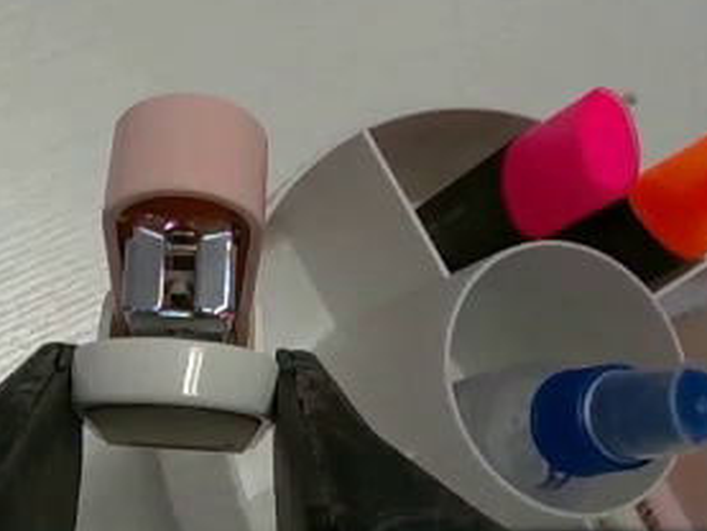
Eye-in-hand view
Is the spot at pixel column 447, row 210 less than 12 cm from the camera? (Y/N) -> N.
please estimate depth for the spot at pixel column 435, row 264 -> 25.0 cm.
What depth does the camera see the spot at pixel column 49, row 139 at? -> 31.6 cm.
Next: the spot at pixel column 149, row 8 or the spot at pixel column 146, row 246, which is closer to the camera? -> The spot at pixel column 146, row 246.
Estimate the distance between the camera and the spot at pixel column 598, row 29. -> 41.8 cm.
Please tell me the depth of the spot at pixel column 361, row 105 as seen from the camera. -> 36.5 cm.
